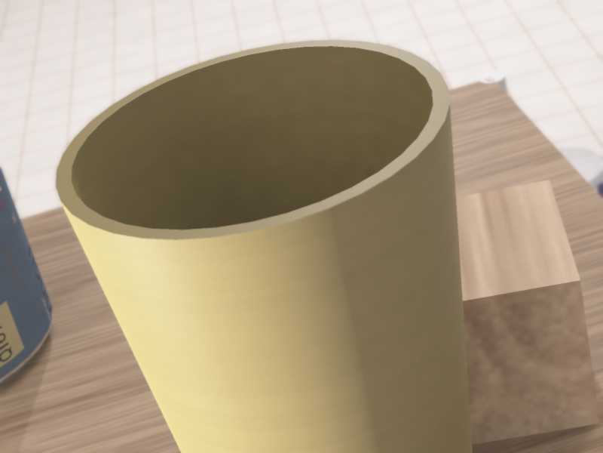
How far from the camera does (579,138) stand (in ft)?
4.55

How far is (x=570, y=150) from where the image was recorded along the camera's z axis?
1147mm

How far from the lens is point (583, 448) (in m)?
0.33

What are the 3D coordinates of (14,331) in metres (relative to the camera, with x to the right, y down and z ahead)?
(-0.079, 0.029, 0.394)

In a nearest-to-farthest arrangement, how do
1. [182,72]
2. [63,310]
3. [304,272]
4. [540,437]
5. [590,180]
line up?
[304,272]
[182,72]
[540,437]
[63,310]
[590,180]

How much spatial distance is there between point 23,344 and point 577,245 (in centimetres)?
15.7

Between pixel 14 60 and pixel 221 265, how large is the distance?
170.7cm

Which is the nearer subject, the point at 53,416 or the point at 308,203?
the point at 308,203

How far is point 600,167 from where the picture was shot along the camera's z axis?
1.11 meters

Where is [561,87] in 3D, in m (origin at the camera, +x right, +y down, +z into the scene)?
(0.271, -0.144, 1.484)

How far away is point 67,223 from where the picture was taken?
0.47 m

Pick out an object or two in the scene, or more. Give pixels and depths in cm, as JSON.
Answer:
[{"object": "block", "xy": [522, 316], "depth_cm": 31.7}]

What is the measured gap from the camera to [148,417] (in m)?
0.37

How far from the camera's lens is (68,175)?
0.26 metres

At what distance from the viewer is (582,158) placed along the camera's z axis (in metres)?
1.13

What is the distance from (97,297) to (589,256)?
0.15 m

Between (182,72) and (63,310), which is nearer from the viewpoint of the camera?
(182,72)
